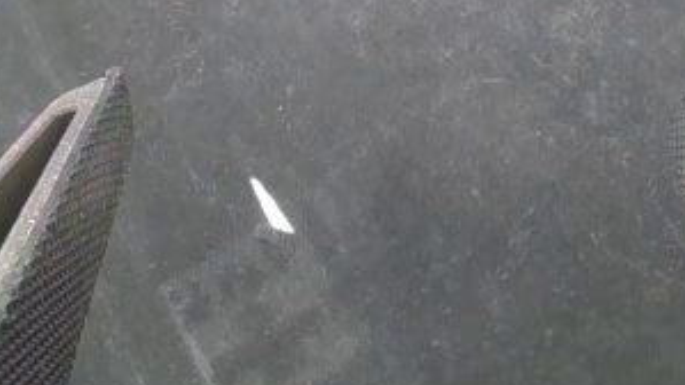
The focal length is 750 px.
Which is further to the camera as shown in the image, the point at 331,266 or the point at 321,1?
the point at 321,1

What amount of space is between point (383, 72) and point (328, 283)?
6.8 cm

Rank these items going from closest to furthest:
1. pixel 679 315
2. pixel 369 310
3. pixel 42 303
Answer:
1. pixel 42 303
2. pixel 679 315
3. pixel 369 310

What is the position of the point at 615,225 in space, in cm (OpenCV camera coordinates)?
(7.6, 0.9, 20.7)

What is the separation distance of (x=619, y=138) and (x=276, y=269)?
10.8 cm

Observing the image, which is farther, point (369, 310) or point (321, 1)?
point (321, 1)

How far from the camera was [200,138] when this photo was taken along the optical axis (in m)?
0.247

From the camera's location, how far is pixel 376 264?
0.222 meters

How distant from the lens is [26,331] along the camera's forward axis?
0.092 m

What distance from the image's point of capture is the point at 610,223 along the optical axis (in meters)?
0.207

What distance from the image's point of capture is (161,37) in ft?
0.849

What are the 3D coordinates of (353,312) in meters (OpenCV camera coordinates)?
(0.003, 0.035, 0.221)

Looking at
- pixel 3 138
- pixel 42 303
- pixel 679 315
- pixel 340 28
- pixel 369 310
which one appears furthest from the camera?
pixel 3 138

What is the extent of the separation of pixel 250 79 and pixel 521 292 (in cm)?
11.0

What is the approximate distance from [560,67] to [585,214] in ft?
0.147

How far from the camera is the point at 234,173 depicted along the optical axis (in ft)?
0.791

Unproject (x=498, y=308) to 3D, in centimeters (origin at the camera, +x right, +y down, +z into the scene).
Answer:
(4.4, 3.2, 21.0)

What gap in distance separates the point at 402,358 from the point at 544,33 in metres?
0.106

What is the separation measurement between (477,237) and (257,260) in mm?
68

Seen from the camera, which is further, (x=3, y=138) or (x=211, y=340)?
(x=3, y=138)

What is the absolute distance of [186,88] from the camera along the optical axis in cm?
25.2

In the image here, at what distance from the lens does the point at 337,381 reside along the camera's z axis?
0.715ft

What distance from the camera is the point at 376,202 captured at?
0.742 ft
